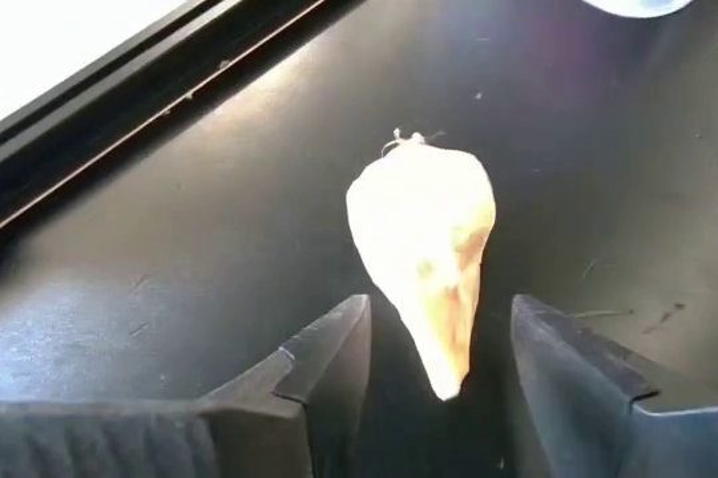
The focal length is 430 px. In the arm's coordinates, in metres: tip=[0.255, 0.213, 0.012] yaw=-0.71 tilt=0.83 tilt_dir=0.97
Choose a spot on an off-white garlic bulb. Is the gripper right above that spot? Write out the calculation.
Off-white garlic bulb: at (424, 239)
Where the gripper would land: (446, 317)
Error right in the picture ≈ -0.004 m
Error up in the picture ≈ 0.012 m
Picture right, in the arm's axes = (cos(yaw), sin(yaw)) = (cos(-0.71), sin(-0.71)) = (0.758, -0.652)
Picture up, in the arm's axes = (-sin(yaw), cos(yaw)) = (0.652, 0.758)
Move = error right × picture right + error up × picture up = -0.004 × (0.758, -0.652) + 0.012 × (0.652, 0.758) = (0.005, 0.012) m
Goal = tip + move = (0.255, 0.213) + (0.005, 0.012) = (0.260, 0.225) m
Length of the move = √(0.005² + 0.012²) = 0.013 m
Lined up (within 0.02 m)? 0.013 < 0.02, so yes
